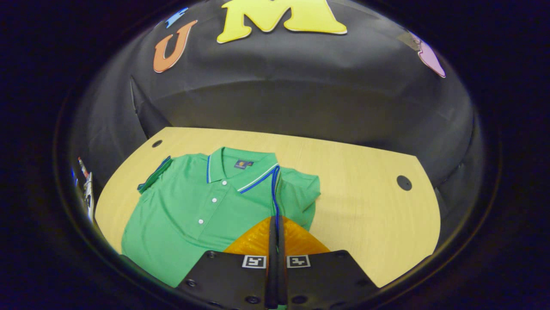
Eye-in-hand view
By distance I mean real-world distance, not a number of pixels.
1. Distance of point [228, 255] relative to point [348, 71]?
About 15.1 inches
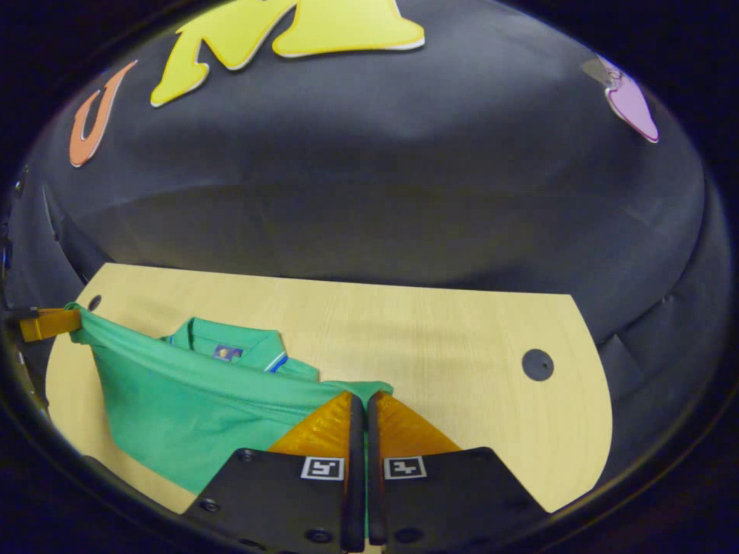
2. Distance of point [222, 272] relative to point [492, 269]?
About 17.1 inches
